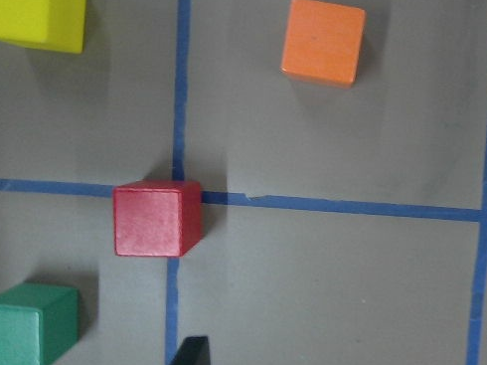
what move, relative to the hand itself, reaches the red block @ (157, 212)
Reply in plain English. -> 11.9 centimetres to the left, 1.6 centimetres up and 15.9 centimetres forward from the fingertips.
